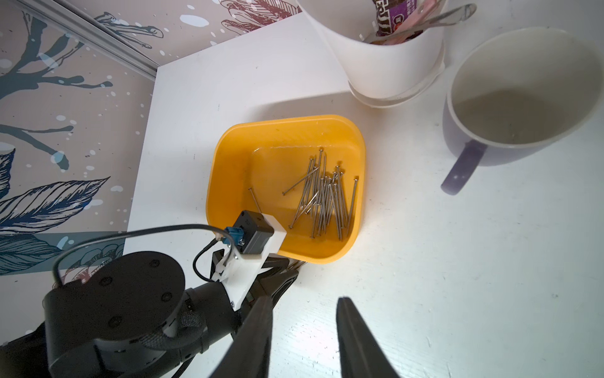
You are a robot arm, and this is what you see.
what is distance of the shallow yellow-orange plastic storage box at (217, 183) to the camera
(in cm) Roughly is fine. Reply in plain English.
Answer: The scene depth at the shallow yellow-orange plastic storage box at (217, 183) is 34 centimeters.
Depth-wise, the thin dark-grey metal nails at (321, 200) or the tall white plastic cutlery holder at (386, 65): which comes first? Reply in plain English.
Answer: Between the thin dark-grey metal nails at (321, 200) and the tall white plastic cutlery holder at (386, 65), the one more in the foreground is the tall white plastic cutlery holder.
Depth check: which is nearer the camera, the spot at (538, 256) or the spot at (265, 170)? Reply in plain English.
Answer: Looking at the spot at (538, 256) and the spot at (265, 170), the camera sits closer to the spot at (538, 256).
